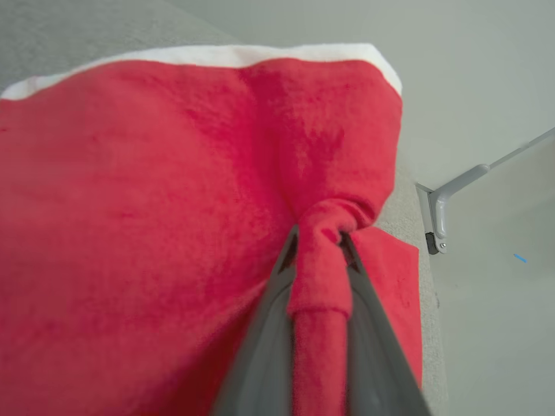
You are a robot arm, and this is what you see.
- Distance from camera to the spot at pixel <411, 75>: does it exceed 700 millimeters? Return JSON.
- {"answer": false}
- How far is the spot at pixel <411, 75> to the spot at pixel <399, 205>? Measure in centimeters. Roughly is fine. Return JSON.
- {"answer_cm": 40}
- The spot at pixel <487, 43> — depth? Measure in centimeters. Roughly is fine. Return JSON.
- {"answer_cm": 45}
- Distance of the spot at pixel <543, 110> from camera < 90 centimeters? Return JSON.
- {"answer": true}
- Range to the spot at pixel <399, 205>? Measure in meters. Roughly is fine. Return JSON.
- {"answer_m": 0.26}
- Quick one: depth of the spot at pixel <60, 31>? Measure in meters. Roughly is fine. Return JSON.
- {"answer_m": 0.18}
